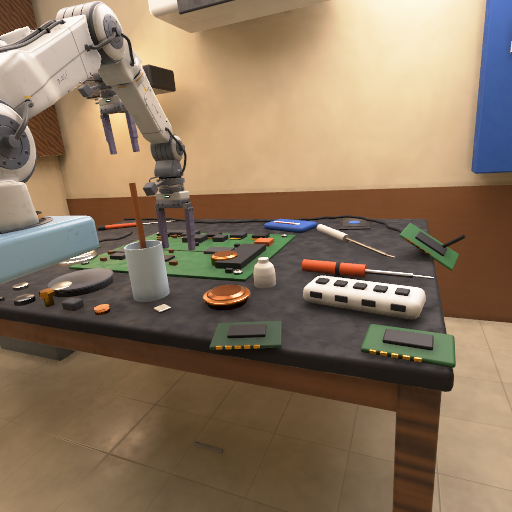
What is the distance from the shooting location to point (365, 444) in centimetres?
138.5

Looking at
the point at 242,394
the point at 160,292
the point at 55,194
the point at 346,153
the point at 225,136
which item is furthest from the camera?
the point at 55,194

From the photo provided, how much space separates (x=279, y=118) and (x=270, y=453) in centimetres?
189.9

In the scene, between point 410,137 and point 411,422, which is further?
point 410,137

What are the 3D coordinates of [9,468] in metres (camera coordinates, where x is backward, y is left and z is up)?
(-1.414, 0.969, -0.835)

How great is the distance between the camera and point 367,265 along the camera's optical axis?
42.53 inches

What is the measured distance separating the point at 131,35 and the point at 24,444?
257.1 centimetres

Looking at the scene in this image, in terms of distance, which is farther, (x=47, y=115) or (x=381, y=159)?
(x=47, y=115)

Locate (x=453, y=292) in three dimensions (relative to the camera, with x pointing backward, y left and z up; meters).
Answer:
(-2.224, -1.221, -0.226)

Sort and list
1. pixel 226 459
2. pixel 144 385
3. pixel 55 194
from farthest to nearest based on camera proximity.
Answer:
1. pixel 55 194
2. pixel 144 385
3. pixel 226 459

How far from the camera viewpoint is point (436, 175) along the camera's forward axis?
208.0 cm

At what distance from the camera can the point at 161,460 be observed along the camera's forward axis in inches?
54.77

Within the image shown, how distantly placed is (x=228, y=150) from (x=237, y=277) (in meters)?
1.69

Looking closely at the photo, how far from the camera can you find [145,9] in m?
2.45

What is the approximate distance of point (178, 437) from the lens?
1497mm

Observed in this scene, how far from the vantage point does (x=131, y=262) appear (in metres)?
0.92

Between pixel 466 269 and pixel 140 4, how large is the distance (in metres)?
2.74

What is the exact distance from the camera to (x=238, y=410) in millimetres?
1622

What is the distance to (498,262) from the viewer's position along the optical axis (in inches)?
81.94

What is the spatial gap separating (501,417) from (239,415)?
1.08m

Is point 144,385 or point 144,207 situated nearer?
point 144,385

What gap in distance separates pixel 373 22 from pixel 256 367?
2.06 metres

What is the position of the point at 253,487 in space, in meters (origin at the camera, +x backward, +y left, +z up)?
(-1.249, 0.009, -0.803)
